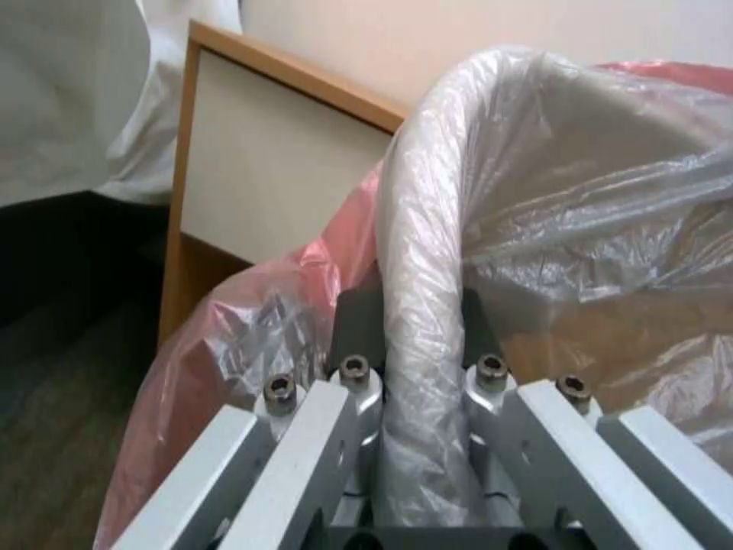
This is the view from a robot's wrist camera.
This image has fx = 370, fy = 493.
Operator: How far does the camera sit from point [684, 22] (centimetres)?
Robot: approx. 57.0 cm
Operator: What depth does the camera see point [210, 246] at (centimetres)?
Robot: approx. 39.3 cm
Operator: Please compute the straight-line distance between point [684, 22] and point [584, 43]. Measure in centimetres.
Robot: approx. 14.4 cm
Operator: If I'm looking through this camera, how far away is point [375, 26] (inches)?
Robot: approx. 24.2 in
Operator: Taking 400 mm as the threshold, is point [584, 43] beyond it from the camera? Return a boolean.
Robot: true
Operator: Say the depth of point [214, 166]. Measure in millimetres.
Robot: approx. 367 mm
